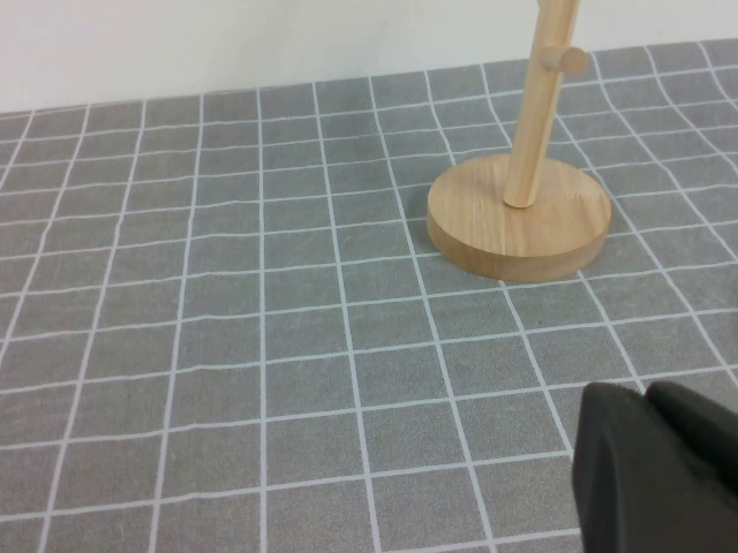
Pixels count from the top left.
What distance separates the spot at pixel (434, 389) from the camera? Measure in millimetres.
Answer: 368 millimetres
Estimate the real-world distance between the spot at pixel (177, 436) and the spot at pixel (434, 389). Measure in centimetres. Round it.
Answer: 13 centimetres
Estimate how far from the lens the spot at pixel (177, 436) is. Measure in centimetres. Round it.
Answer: 36 centimetres
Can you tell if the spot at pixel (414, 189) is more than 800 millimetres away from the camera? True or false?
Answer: false
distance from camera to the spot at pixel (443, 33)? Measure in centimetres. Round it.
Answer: 64 centimetres
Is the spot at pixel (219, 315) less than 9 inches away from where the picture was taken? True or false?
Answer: false
